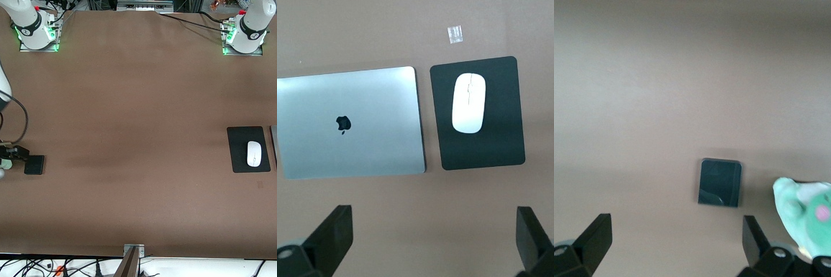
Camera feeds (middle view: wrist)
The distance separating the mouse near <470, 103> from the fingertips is 35.5 cm.
